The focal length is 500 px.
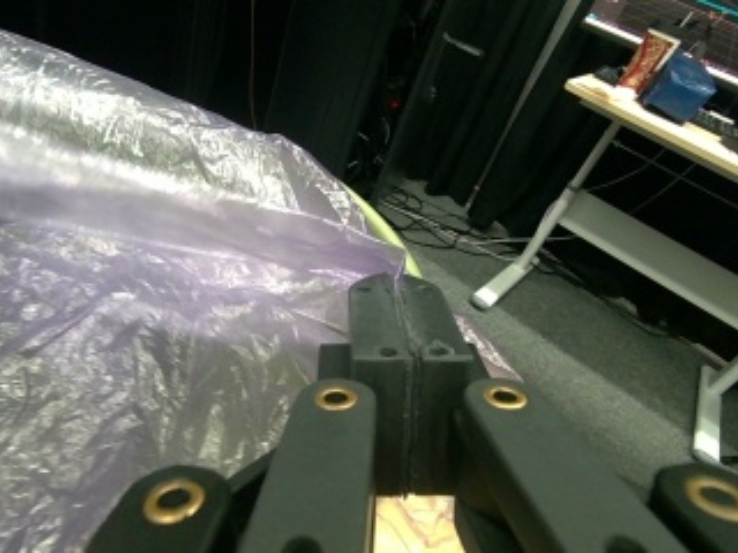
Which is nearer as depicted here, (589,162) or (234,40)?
(234,40)

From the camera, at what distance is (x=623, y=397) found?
1.556 meters

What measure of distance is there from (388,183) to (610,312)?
980 millimetres

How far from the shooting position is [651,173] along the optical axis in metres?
1.693

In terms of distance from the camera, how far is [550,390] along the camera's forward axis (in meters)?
1.470

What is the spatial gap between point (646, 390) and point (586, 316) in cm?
32.2

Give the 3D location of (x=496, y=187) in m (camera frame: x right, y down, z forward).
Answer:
(0.498, -0.348, 1.987)

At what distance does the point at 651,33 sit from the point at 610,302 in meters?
1.026

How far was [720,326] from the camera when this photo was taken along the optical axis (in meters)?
1.820

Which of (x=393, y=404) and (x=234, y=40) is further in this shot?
(x=234, y=40)

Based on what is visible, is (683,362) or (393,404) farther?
(683,362)

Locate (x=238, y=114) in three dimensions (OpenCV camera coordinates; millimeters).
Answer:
(-396, -493, 1502)

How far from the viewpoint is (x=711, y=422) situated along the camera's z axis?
5.040 ft

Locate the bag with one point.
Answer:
(68, 289)

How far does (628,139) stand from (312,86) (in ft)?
3.342

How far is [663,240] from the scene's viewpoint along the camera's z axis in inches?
65.41

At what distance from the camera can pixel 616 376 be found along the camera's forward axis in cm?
162.5

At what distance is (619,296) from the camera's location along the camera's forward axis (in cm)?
196.2
